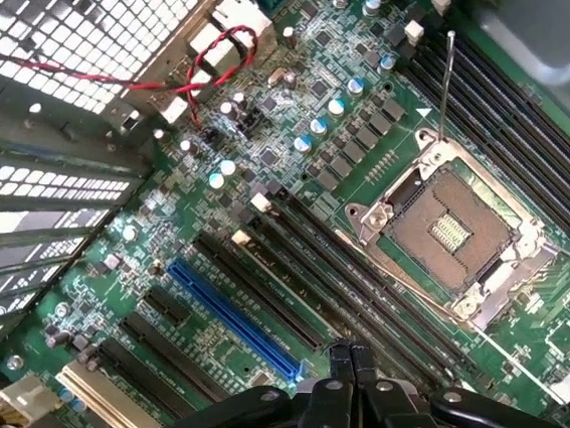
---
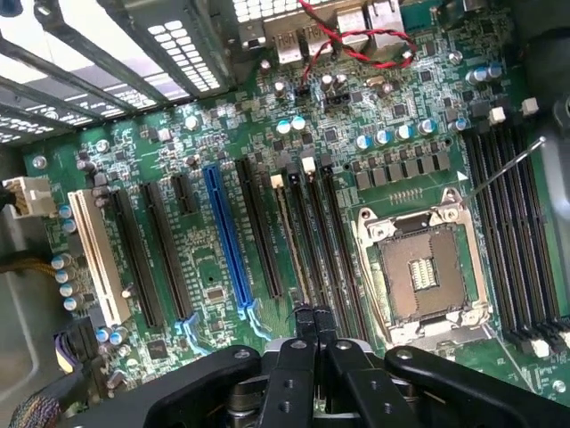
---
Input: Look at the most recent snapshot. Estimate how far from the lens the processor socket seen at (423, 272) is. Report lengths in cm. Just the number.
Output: 22.7
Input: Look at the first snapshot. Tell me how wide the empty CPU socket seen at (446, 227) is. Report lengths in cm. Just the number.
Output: 6.0
